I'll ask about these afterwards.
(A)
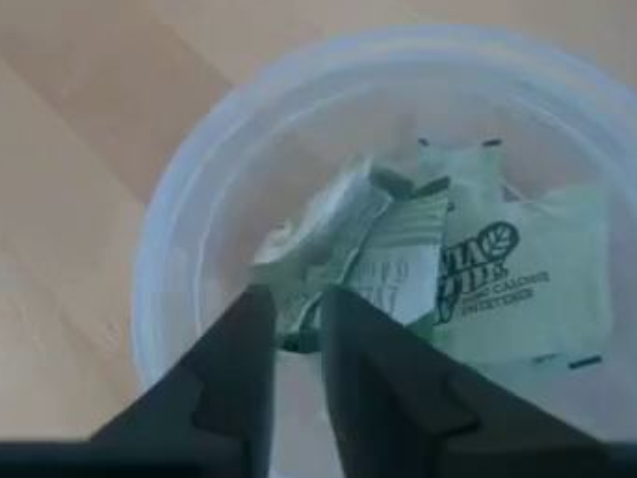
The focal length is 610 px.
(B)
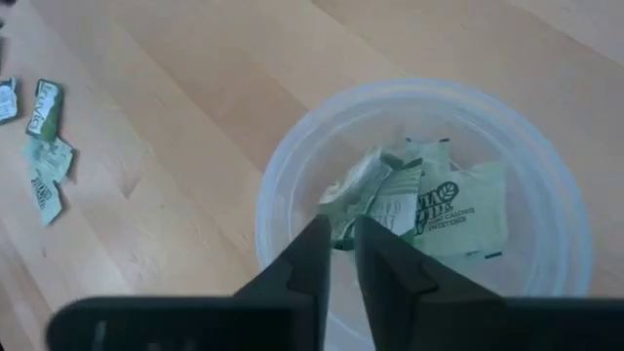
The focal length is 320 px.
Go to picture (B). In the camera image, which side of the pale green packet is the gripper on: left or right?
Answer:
left
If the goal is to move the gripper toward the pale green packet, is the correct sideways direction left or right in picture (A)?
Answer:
right
